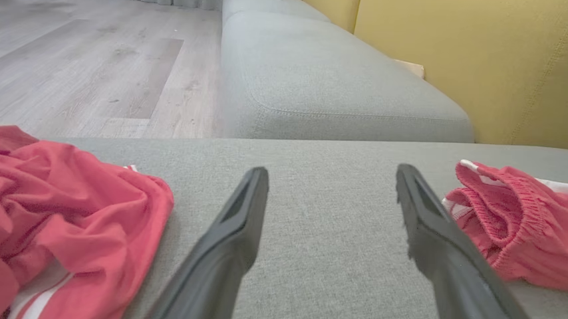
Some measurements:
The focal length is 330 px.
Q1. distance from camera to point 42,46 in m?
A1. Around 1.76 m

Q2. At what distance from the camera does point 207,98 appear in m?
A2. Around 1.45 m

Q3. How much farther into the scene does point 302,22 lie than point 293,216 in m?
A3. Around 0.99 m

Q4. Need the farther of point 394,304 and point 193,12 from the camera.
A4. Point 193,12

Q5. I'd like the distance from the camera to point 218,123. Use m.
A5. Around 1.24 m

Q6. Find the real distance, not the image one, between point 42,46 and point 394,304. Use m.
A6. Around 2.12 m

